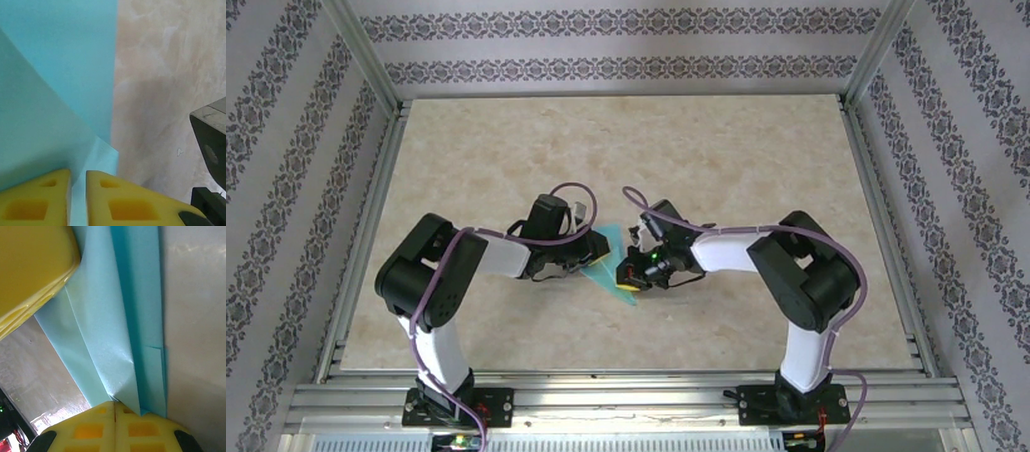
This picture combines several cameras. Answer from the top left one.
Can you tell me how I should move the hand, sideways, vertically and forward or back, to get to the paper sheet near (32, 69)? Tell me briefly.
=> 1.3 centimetres left, 4.3 centimetres up and 0.0 centimetres forward.
